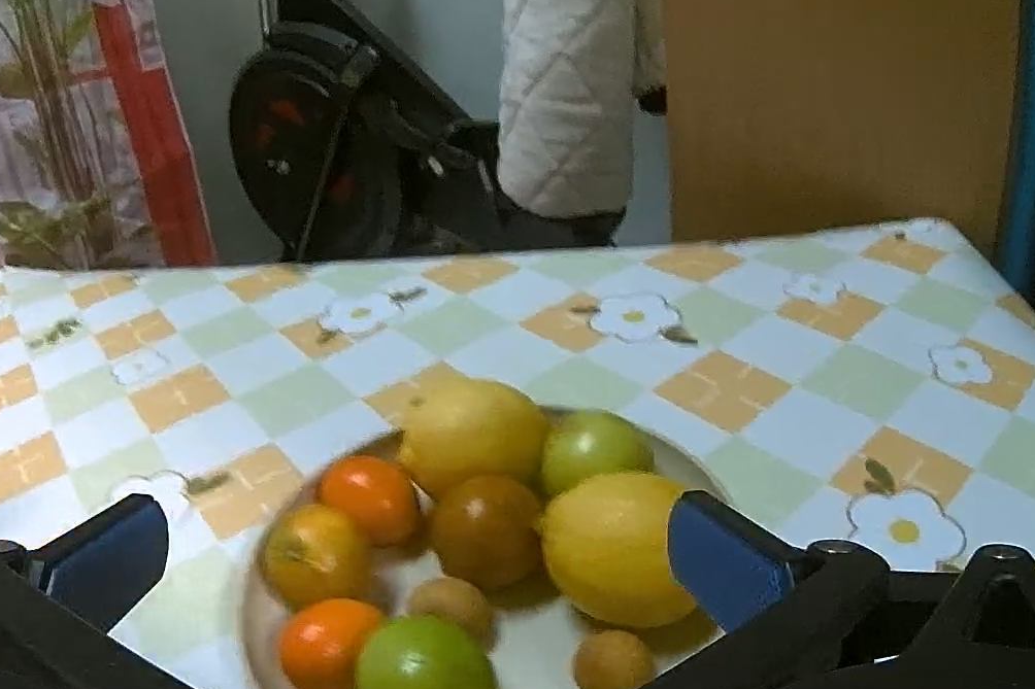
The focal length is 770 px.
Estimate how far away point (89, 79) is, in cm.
108.8
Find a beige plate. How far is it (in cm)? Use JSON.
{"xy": [542, 632], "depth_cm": 27.1}
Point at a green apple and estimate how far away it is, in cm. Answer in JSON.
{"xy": [588, 442], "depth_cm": 29.7}
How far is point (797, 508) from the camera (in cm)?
30.0
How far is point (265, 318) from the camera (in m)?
0.534
